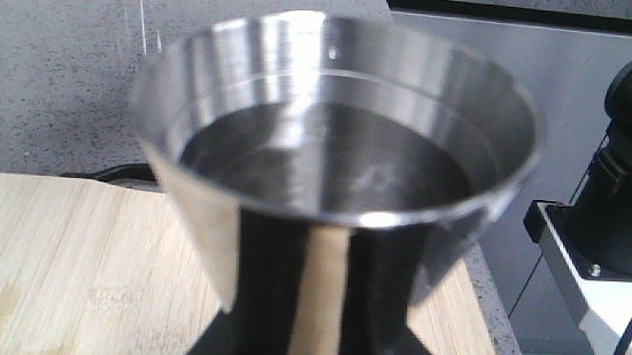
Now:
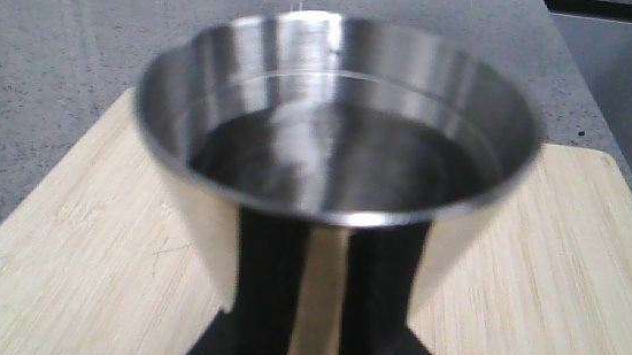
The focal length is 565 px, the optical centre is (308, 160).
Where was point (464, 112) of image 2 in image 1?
moved
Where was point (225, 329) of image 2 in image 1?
on the gripper
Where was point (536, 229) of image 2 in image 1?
hidden
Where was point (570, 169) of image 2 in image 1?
hidden
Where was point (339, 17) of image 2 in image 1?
moved
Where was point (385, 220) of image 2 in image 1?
moved
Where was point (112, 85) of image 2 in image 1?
out of view
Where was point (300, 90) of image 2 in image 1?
moved
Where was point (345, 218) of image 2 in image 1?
moved
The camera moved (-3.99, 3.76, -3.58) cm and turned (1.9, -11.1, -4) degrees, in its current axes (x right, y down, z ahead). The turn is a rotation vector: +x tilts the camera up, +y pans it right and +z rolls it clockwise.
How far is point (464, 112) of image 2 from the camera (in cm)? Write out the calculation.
Match in image 1: it moved, so can't triangulate
Depth by eye ~ 9.5 cm
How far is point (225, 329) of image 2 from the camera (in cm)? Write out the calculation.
Match in image 1: it moves with the camera, so can't triangulate
Depth by eye ~ 8.5 cm
